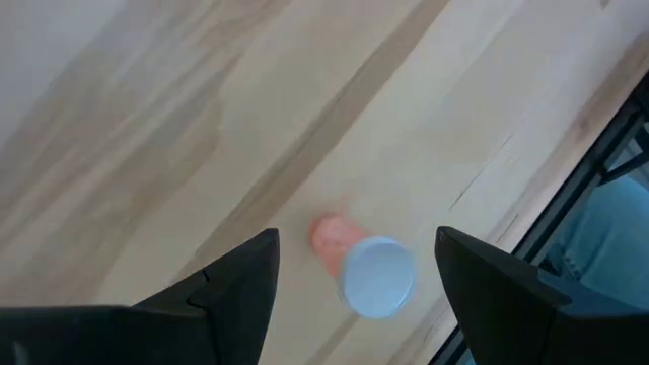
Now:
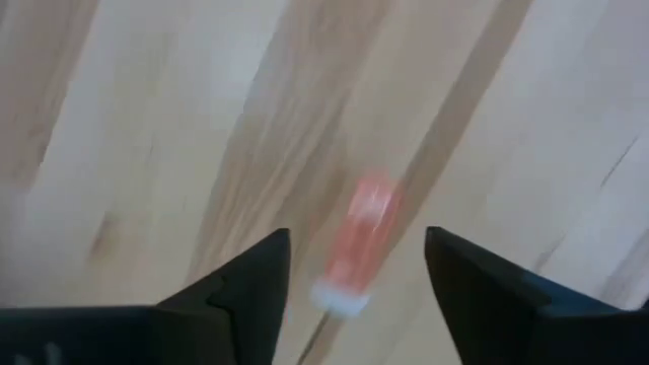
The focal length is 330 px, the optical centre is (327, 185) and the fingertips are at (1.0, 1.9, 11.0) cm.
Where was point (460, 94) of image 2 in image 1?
[351, 94]
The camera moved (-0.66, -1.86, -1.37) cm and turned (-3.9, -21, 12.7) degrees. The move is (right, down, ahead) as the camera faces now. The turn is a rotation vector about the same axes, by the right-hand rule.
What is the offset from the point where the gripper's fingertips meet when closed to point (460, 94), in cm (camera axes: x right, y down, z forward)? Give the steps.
Match in image 1: (351, 94)
Lens distortion: small
Corrected for the turn = (351, 94) rotated by (3.9, 21, -12.7) degrees = (456, 42)
Shift in y = 42 - 94 = -52 px
Pixels from centre = 42 - 185 = -143 px
Depth = (focal length * move down - pixels from centre * move ahead) / shift = (330 * (-1.86) - (-143) * (-1.37)) / (-52) = (-613.8 - 195.91) / (-52) = -809.71 / (-52) = 15.6 cm
Right of the camera = (x - centre x) * depth / focal length = (460 - 327) * 15.6 / 330 = 6.3 cm
Down from the camera = (y - centre y) * depth / focal length = (94 - 185) * 15.6 / 330 = -4.3 cm
From the fingertips = (right, down, depth) - fingertips = (6.3, -4.3, 15.6) - (1.0, 1.9, 11.0) = (5.3, -6.2, 4.6) cm
Between the fingers? no
